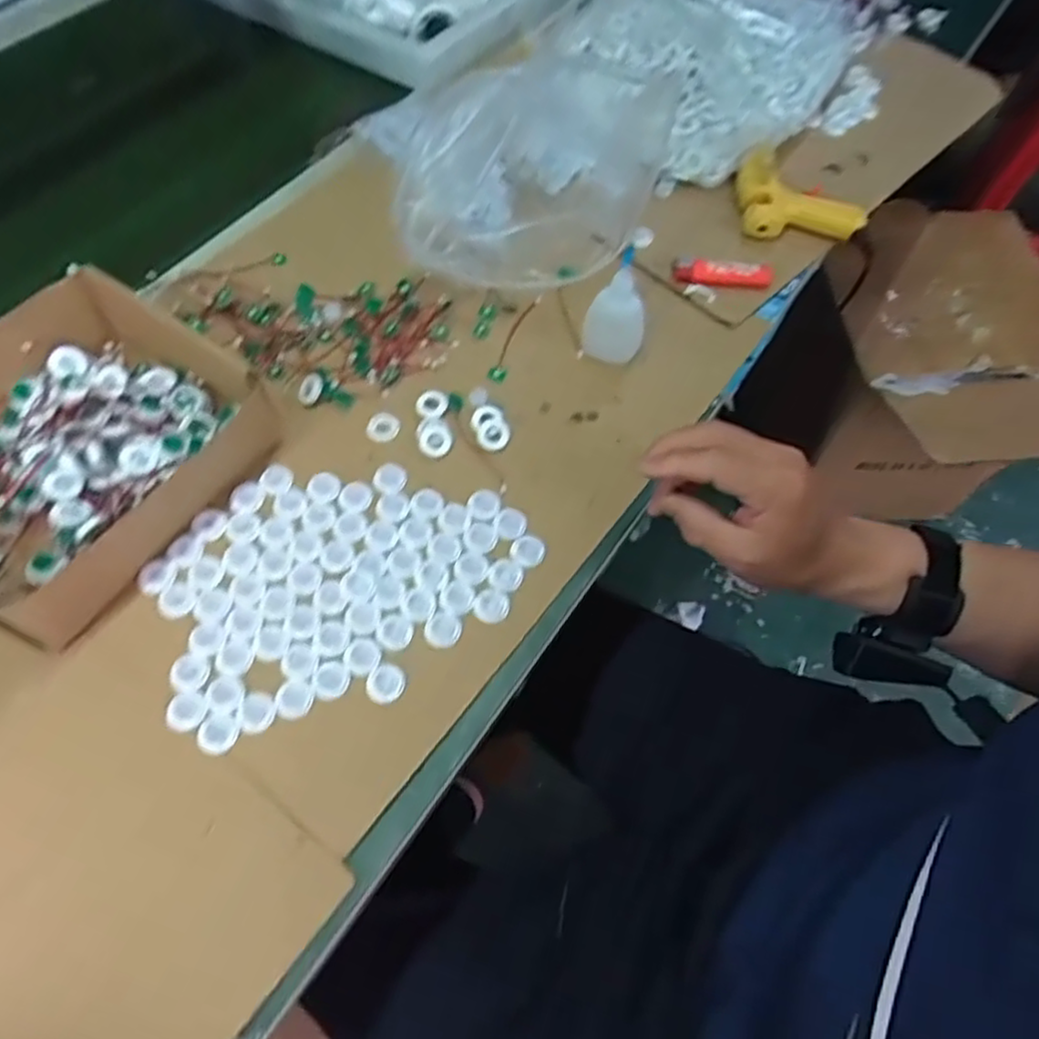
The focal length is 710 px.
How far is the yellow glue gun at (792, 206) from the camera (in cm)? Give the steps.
Edge pixels: (739, 164), (849, 237)
True size ≈ 12.1 cm
Size in pixels = √((849 − 739)² + (237 − 164)²) = 132 px
Distance from the camera = focal length × true size / size in pixels = 710 × 12.1 / 132 = 65.1 cm
